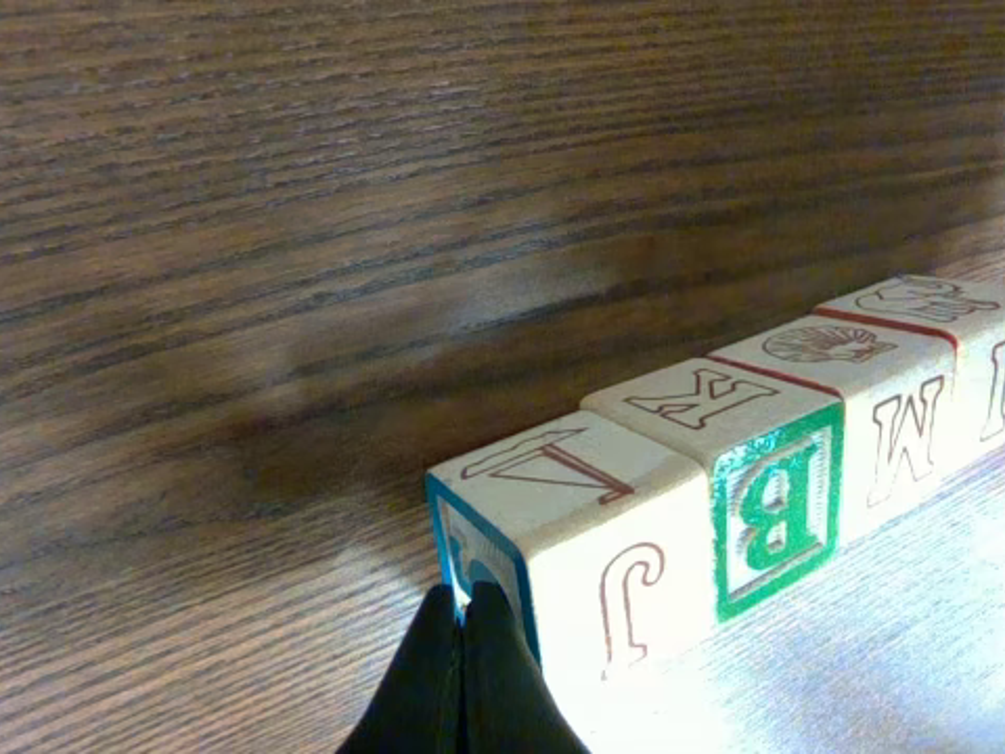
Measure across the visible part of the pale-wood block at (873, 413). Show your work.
Actual span: about 3.9 cm
Edge pixels: (806, 316), (930, 493)
Apparent span = sqrt((930 - 806)^2 + (493 - 316)^2) = 216 px
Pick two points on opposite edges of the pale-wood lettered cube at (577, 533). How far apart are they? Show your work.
Actual span: about 3.7 cm
Edge pixels: (539, 427), (625, 668)
Apparent span = sqrt((625 - 539)^2 + (668 - 427)^2) = 256 px
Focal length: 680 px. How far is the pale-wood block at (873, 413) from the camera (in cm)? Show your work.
Distance = focal length * actual span / apparent span = 680 * 3.9 / 216 = 12.3 cm
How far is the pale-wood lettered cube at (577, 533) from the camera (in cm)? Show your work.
Distance = focal length * actual span / apparent span = 680 * 3.7 / 256 = 9.8 cm
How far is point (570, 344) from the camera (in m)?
0.116
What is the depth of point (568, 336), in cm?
11.6
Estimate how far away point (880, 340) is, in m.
0.123
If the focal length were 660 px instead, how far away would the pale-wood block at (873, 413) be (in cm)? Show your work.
Distance = focal length * actual span / apparent span = 660 * 3.9 / 216 = 11.9 cm
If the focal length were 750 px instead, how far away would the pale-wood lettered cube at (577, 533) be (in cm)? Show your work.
Distance = focal length * actual span / apparent span = 750 * 3.7 / 256 = 10.8 cm
